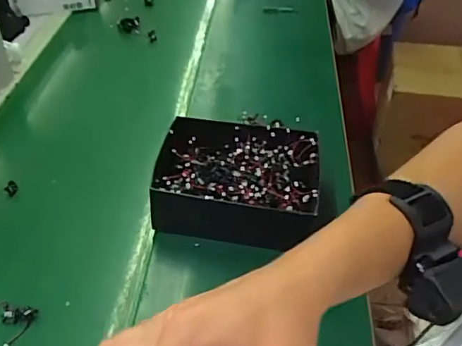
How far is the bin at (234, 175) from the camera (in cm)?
74.0
